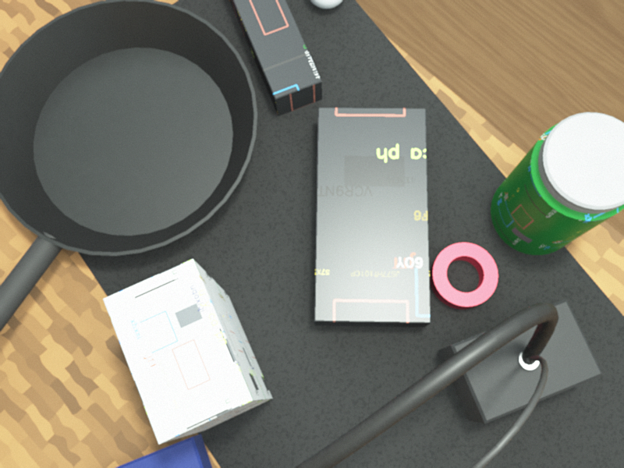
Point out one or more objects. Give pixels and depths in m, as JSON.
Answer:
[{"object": "jar", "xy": [562, 185], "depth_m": 0.450}, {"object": "box", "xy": [186, 351], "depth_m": 0.416}]

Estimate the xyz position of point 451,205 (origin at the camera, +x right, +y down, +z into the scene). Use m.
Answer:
(0.126, -0.026, 0.599)

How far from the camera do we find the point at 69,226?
1.923 feet

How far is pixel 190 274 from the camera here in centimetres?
42.7

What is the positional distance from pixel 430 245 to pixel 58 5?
1.420ft

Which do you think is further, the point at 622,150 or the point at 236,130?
the point at 236,130

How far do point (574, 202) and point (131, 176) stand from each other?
379 millimetres

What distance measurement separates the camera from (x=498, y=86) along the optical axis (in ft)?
4.935

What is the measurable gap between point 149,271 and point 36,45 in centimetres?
23.0

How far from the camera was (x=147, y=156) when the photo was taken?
612mm

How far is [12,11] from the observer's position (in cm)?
65.5

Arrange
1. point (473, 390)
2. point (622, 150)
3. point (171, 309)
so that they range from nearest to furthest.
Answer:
1. point (171, 309)
2. point (622, 150)
3. point (473, 390)

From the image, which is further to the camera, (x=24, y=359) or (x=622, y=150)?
(x=24, y=359)

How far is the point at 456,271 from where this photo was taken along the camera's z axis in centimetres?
58.5

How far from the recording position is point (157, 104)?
62.3 cm

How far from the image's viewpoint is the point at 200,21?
0.597 metres

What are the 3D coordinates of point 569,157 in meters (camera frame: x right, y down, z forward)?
(0.177, -0.053, 0.454)

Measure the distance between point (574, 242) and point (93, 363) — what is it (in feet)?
1.424
